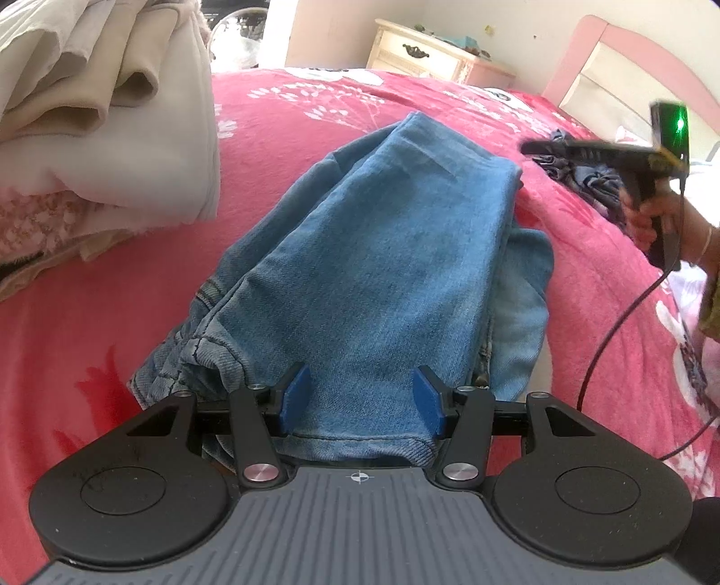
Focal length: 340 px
> From this vantage point, how far off is pixel <347, 22> (metres)?
About 1.160 metres.
> How far into the scene is pixel <408, 180>, counting from the camera (metres)?
I'd estimate 0.281 metres.
> Between pixel <345, 134> and pixel <304, 217>, what's closest to the camera?
The nearer one is pixel <304, 217>.
> Please verify whether the lens is less than 0.095 metres from pixel <308, 213>.
no
> what's the real distance pixel <304, 217> to pixel <456, 249>
Measure in metres.
It's about 0.108 metres.
